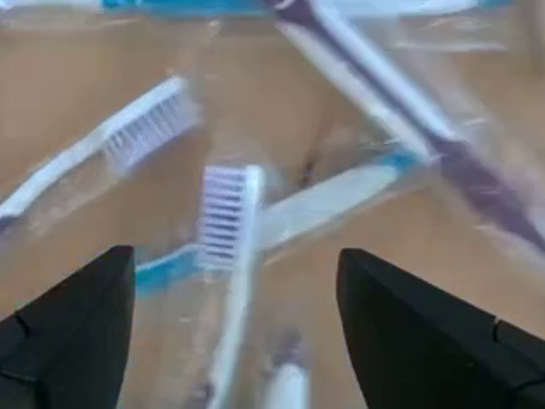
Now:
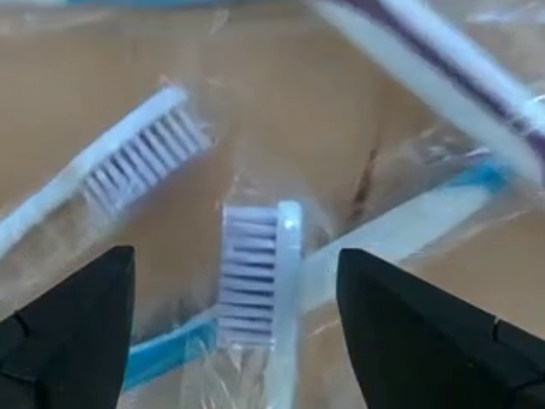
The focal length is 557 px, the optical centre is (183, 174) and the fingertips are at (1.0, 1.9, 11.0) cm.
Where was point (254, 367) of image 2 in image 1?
[221, 282]
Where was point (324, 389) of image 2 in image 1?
[271, 305]
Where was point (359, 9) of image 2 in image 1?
[312, 33]
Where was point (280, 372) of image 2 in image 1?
[239, 288]
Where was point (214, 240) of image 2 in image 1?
[198, 189]
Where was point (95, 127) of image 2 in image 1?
[116, 102]
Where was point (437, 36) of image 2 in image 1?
[366, 58]
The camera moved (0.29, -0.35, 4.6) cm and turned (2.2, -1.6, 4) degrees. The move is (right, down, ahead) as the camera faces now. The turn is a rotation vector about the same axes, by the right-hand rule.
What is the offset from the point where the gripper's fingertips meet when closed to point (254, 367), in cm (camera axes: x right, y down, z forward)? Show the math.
In image 1: (221, 282)
Lens distortion: small
Without the rotation = (221, 282) rotated by (-2.2, 1.6, -4) degrees = (245, 301)
Parallax in y = 301 - 367 = -66 px
Pixels from centre = 301 - 174 = 127 px
Depth = (focal length * move down - pixels from centre * move ahead) / parallax = (557 * (-0.35) - 127 * 4.6) / (-66) = (-194.95 - 584.2) / (-66) = -779.15 / (-66) = 11.8 cm
Right of the camera = (x - centre x) * depth / focal length = (254 - 183) * 11.8 / 557 = 1.5 cm
Down from the camera = (y - centre y) * depth / focal length = (367 - 174) * 11.8 / 557 = 4.1 cm
From the fingertips = (right, down, depth) - fingertips = (1.5, 4.1, 11.8) - (1.0, 1.9, 11.0) = (0.5, 2.2, 0.8) cm
Between the fingers? no
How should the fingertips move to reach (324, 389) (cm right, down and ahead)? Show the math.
In image 1: (271, 305)
Lens distortion: small
Without the rotation = (271, 305) rotated by (-2.2, 1.6, -4) degrees = (298, 321)
Parallax in y = 321 - 389 = -68 px
Pixels from centre = 321 - 174 = 147 px
Depth = (focal length * move down - pixels from centre * move ahead) / parallax = (557 * (-0.35) - 147 * 4.6) / (-68) = (-194.95 - 676.2) / (-68) = -871.15 / (-68) = 12.8 cm
Right of the camera = (x - centre x) * depth / focal length = (324 - 183) * 12.8 / 557 = 3.2 cm
Down from the camera = (y - centre y) * depth / focal length = (389 - 174) * 12.8 / 557 = 4.9 cm
From the fingertips = (right, down, depth) - fingertips = (3.2, 4.9, 12.8) - (1.0, 1.9, 11.0) = (2.2, 3.0, 1.8) cm
Between the fingers? no
